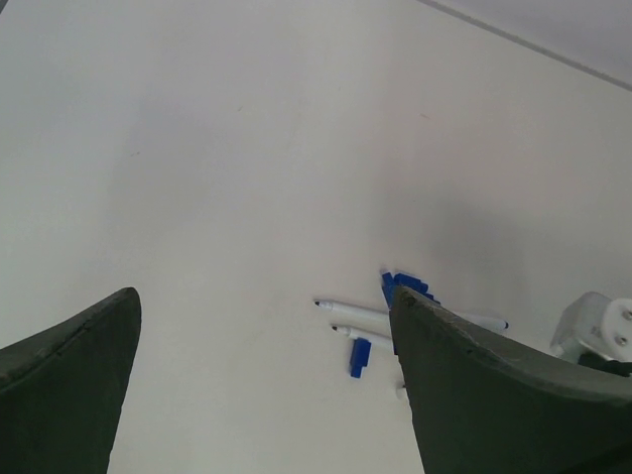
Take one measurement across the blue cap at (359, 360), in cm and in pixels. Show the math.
Actual size ≈ 3.4 cm
Endpoints: (356, 378), (363, 339)
Size in pixels = sqrt((363 - 356)^2 + (378 - 339)^2) = 40 px
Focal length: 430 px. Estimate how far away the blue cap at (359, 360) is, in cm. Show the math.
Distance = focal length * actual size / size in pixels = 430 * 3.4 / 40 = 36.5 cm
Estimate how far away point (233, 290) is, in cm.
38.3
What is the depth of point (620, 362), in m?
0.233
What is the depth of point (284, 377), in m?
0.372
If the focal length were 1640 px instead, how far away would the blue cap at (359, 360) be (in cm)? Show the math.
Distance = focal length * actual size / size in pixels = 1640 * 3.4 / 40 = 139.4 cm
